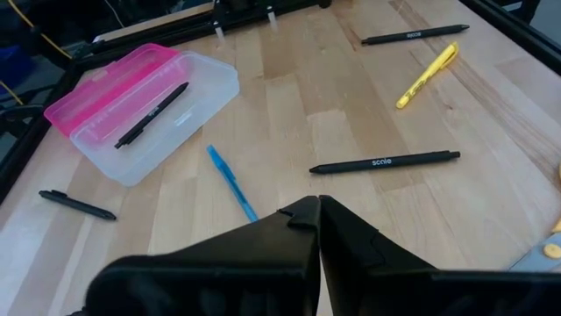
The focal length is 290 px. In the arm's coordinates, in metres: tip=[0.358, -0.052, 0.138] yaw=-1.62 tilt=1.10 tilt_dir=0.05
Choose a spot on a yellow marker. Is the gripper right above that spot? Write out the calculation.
Yellow marker: pixel (449, 53)
Going straight down, the gripper lands at: (334, 314)
Error right in the picture ≈ 0.181 m
Error up in the picture ≈ 0.282 m
Picture right, in the arm's axes = (cos(yaw), sin(yaw)) = (cos(-1.62), sin(-1.62)) = (-0.049, -0.999)
Picture up, in the arm's axes = (-sin(yaw), cos(yaw)) = (0.999, -0.049)
Move = error right * picture right + error up * picture up = 0.181 * (-0.049, -0.999) + 0.282 * (0.999, -0.049) = (0.273, -0.195) m
New position = tip + move = (0.358, -0.052) + (0.273, -0.195) = (0.631, -0.247) m
Distance to move = sqrt(0.273^2 + (-0.195)^2) = 0.335 m
Lined up (within 0.02 m)? 0.335 >= 0.02, so no
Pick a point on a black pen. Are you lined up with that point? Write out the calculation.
Black pen: pixel (55, 196)
Going straight down, the gripper lands at: (334, 314)
Error right in the picture ≈ -0.333 m
Error up in the picture ≈ 0.148 m
Picture right, in the arm's axes = (cos(yaw), sin(yaw)) = (cos(-1.62), sin(-1.62)) = (-0.049, -0.999)
Picture up, in the arm's axes = (-sin(yaw), cos(yaw)) = (0.999, -0.049)
Move = error right * picture right + error up * picture up = -0.333 * (-0.049, -0.999) + 0.148 * (0.999, -0.049) = (0.164, 0.325) m
New position = tip + move = (0.358, -0.052) + (0.164, 0.325) = (0.522, 0.273) m
Distance to move = sqrt(0.164^2 + 0.325^2) = 0.364 m
Lined up (within 0.02 m)? 0.364 >= 0.02, so no
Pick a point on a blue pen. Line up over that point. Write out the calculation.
Blue pen: pixel (219, 161)
Going straight down, the gripper lands at: (334, 314)
Error right in the picture ≈ -0.113 m
Error up in the picture ≈ 0.165 m
Picture right, in the arm's axes = (cos(yaw), sin(yaw)) = (cos(-1.62), sin(-1.62)) = (-0.049, -0.999)
Picture up, in the arm's axes = (-sin(yaw), cos(yaw)) = (0.999, -0.049)
Move = error right * picture right + error up * picture up = -0.113 * (-0.049, -0.999) + 0.165 * (0.999, -0.049) = (0.170, 0.105) m
New position = tip + move = (0.358, -0.052) + (0.170, 0.105) = (0.528, 0.053) m
Distance to move = sqrt(0.170^2 + 0.105^2) = 0.200 m
Lined up already (within 0.02 m)? 0.200 >= 0.02, so no
